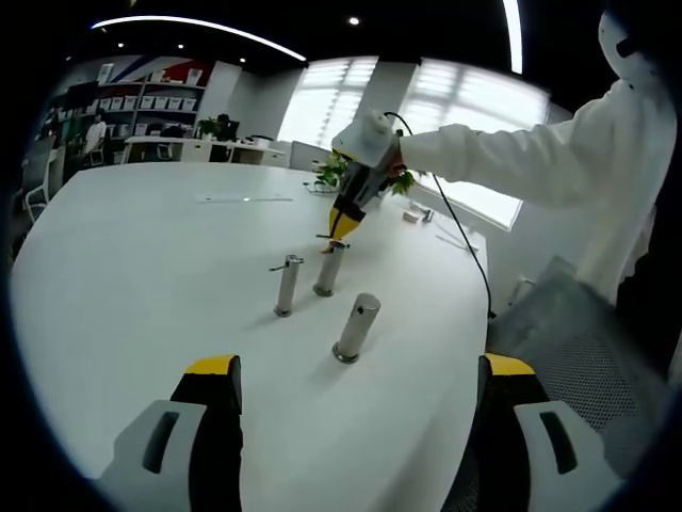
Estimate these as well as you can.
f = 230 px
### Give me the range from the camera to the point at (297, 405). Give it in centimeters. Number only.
13.5

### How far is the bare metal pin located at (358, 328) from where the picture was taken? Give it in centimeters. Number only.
17.5

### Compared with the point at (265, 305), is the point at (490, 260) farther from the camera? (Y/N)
Y.

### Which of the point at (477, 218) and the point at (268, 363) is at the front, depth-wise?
point at (268, 363)

